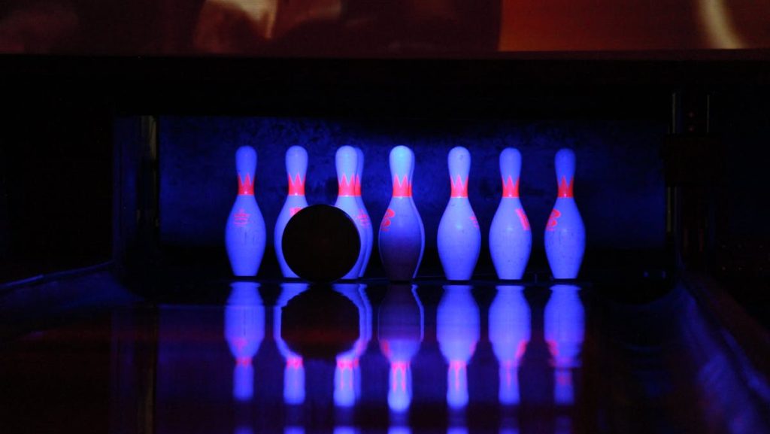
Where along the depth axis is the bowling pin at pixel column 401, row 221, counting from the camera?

159.4 in.

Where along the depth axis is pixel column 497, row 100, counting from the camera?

155.1 in.

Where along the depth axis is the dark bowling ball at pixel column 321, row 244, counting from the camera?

148.6 in.

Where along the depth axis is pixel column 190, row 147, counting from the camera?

171.3 in.

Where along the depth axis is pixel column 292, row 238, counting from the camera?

148.6 in.

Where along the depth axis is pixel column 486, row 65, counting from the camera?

137.5 in.

